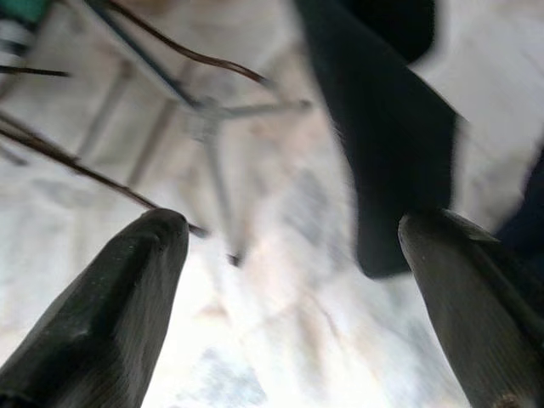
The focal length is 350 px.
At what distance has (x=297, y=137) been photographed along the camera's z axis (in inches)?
34.21

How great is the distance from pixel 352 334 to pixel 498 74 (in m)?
0.712

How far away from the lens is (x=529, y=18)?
0.831 m

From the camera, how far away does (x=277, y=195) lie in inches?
33.26

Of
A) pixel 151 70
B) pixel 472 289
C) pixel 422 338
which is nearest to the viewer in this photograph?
pixel 472 289

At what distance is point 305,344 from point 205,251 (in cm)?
33.9

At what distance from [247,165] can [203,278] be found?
1.020ft

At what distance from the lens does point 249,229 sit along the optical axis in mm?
847

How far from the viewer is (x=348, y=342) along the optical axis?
686 mm

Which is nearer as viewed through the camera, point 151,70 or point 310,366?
point 151,70

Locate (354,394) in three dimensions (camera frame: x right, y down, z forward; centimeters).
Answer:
(15.3, 36.7, 65.2)

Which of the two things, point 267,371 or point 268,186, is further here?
point 268,186

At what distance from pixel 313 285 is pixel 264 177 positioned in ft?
0.966

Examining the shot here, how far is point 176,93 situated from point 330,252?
1.481 ft

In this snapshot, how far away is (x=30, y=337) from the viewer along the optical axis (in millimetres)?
58

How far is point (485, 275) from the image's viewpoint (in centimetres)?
6.3

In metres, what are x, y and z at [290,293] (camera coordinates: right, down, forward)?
(0.033, 0.201, 0.763)

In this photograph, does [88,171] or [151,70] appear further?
[88,171]

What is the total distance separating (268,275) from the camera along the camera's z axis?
0.796 meters

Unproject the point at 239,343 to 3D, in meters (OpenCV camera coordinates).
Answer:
(-0.082, 0.319, 0.774)

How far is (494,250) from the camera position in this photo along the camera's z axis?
0.067 metres

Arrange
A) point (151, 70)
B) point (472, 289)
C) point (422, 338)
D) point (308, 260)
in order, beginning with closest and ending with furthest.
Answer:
1. point (472, 289)
2. point (151, 70)
3. point (422, 338)
4. point (308, 260)
